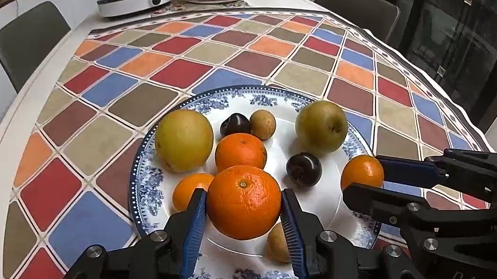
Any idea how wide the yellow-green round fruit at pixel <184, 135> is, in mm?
44 mm
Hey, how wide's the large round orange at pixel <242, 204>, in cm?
3.6 cm
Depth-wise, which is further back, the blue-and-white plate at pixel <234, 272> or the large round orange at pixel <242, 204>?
The blue-and-white plate
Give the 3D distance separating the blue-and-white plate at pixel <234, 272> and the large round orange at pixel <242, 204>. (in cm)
6.2 cm
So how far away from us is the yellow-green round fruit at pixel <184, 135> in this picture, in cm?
15.7 cm
